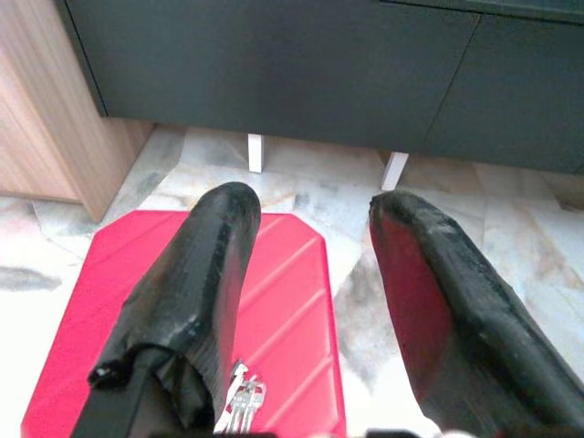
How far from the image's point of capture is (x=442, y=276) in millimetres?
62

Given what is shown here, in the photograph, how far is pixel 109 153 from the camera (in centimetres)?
93.0

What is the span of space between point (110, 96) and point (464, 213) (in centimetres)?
96.8

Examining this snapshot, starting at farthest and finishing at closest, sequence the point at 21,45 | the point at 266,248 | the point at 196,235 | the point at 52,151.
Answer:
the point at 52,151 → the point at 21,45 → the point at 266,248 → the point at 196,235

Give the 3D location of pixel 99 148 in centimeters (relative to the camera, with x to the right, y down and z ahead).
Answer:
(-45.9, -16.1, 88.0)

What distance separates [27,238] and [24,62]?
456 millimetres

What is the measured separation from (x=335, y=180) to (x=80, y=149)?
68.0 centimetres

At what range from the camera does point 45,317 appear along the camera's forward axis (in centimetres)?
77.9

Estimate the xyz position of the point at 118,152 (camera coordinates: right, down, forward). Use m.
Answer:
(-0.454, -0.165, 0.968)

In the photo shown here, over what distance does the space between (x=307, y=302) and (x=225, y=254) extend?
307 millimetres

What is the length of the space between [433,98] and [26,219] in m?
1.006

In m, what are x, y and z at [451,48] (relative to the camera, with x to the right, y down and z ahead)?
(0.289, -0.300, 0.660)

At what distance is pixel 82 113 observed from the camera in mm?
802

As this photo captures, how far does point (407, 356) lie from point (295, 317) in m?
0.285

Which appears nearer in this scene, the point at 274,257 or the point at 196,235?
the point at 196,235

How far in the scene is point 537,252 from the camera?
100.5cm

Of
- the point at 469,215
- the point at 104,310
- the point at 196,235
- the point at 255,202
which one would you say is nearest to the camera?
the point at 196,235

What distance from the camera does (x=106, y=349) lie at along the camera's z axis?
0.061 m

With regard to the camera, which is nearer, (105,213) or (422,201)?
(422,201)

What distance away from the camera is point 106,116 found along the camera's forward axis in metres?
0.821

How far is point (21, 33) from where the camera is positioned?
2.027ft

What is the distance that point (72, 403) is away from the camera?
287 millimetres

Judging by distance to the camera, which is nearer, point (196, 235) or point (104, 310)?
point (196, 235)
